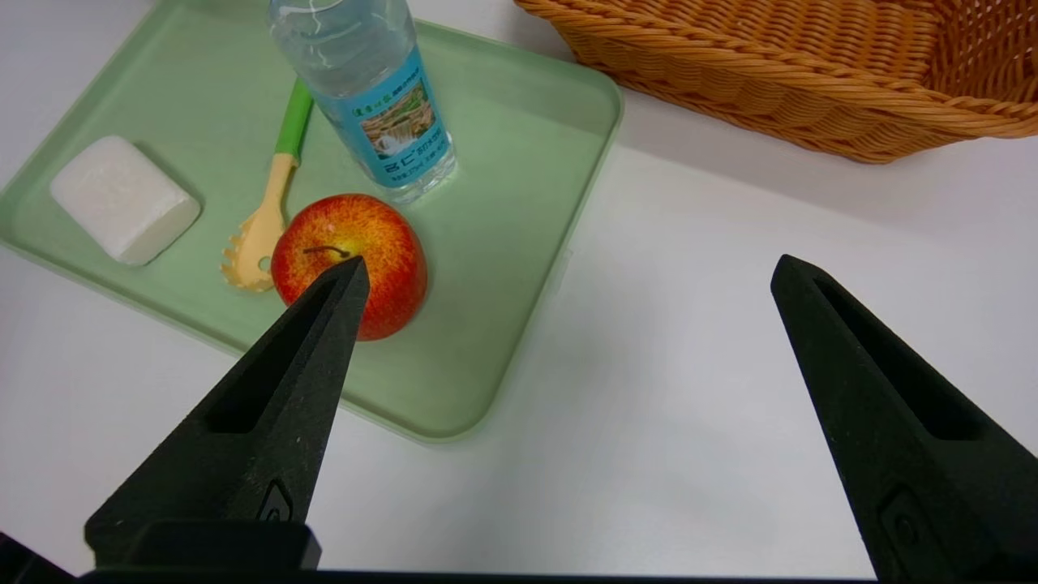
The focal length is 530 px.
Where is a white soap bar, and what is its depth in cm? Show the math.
Pixel: (122, 199)
Edges: (79, 154), (169, 245)
Size in the image = sqrt((169 - 79)^2 + (245 - 154)^2) = 128 px
Actual size ≈ 8.6 cm
Depth = focal length * actual size / size in the image = 530 * 8.6 / 128 = 35.6 cm
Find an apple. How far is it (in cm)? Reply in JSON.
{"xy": [385, 244], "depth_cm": 26.6}
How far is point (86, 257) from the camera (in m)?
0.35
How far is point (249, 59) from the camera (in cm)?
40.1
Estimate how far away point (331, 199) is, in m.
0.28
